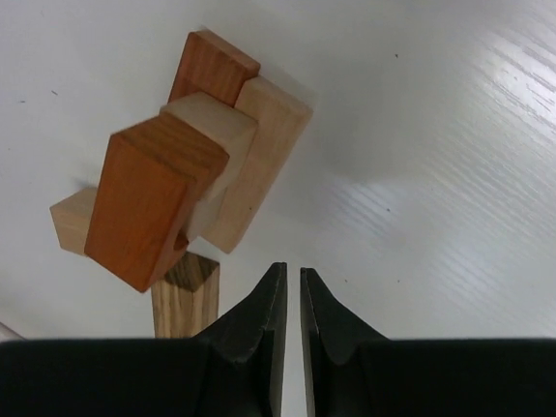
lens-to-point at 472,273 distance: 18cm
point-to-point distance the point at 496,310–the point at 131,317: 25cm
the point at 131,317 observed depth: 29cm
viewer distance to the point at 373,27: 15cm
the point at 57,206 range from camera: 22cm
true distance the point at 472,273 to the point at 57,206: 23cm
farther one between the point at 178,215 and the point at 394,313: the point at 394,313
